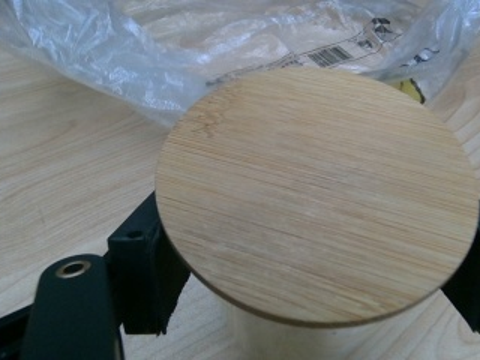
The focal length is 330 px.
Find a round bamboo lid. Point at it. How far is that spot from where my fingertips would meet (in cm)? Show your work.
Where the fingertips would meet: pixel (299, 201), depth ≈ 11.4 cm
Round bamboo lid: pixel (312, 188), depth ≈ 6.9 cm
Forward = object depth − fingertip depth = 6.9 − 11.4 = -4.5 cm
Right of the fingertips ≈ -0.1 cm
Down from the fingertips ≈ -0.6 cm
Distance = √(forward² + right² + down²) = √((-4.5)² + (-0.1)² + (-0.6)²) = 4.5 cm
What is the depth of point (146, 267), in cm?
7.0
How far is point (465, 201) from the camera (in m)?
0.068
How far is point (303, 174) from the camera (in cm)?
7.1
